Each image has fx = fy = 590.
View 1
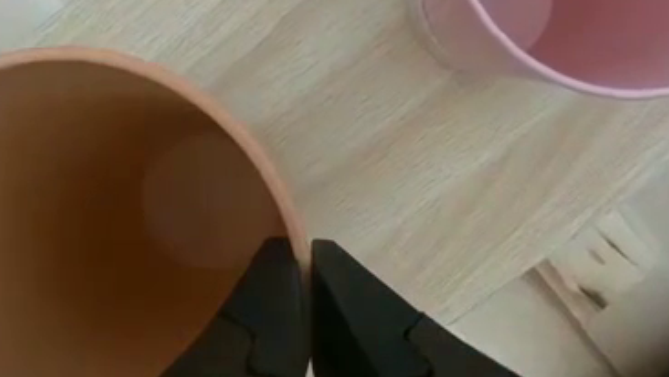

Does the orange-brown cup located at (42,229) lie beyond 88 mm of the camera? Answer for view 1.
Yes.

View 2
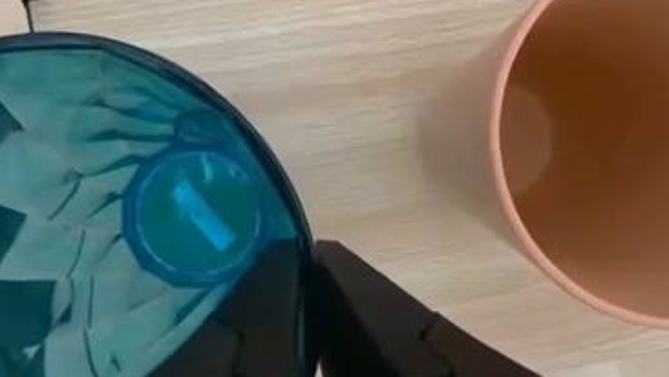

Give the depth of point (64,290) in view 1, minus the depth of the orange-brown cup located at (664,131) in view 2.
-51 mm.

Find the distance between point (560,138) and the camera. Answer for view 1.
~243 mm.

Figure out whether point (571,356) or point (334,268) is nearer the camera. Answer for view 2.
Point (334,268).

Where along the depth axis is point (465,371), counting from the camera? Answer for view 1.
~66 mm.

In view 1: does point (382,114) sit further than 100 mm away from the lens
Yes.

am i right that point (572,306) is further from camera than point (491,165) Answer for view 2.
Yes.

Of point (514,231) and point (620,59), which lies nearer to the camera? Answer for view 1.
Point (620,59).

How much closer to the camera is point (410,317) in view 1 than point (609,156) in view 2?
148 mm.

